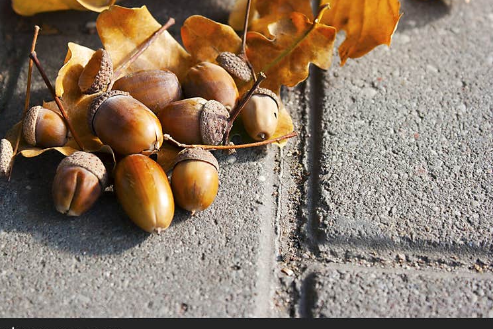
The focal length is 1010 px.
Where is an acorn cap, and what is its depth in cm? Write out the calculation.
Position in the image: (86, 165)
Edge pixels: (65, 157), (108, 176)
Apparent span = √((108 - 65)² + (176 - 157)²) = 47 px
Physical span ≈ 1.5 cm
Depth = focal length · physical span / apparent span = 1010 · 1.5 / 47 = 32.2 cm
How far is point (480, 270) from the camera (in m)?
0.330
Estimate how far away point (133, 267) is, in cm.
32.2
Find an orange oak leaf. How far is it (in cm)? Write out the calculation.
Position in the image: (120, 48)
Edge pixels: (22, 154), (157, 22)
Apparent span = √((157 - 22)² + (154 - 22)²) = 189 px
Physical span ≈ 6.7 cm
Depth = focal length · physical span / apparent span = 1010 · 6.7 / 189 = 35.8 cm
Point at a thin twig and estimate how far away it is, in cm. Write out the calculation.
Position in the image: (25, 102)
Edge pixels: (9, 180), (37, 25)
Apparent span = √((37 - 9)² + (180 - 25)²) = 158 px
Physical span ≈ 5.5 cm
Depth = focal length · physical span / apparent span = 1010 · 5.5 / 158 = 35.2 cm
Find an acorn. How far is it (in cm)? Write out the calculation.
Position in the image: (144, 192)
Edge pixels: (128, 155), (161, 230)
Apparent span = √((161 - 128)² + (230 - 155)²) = 82 px
Physical span ≈ 2.6 cm
Depth = focal length · physical span / apparent span = 1010 · 2.6 / 82 = 32.0 cm
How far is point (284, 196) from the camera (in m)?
0.350
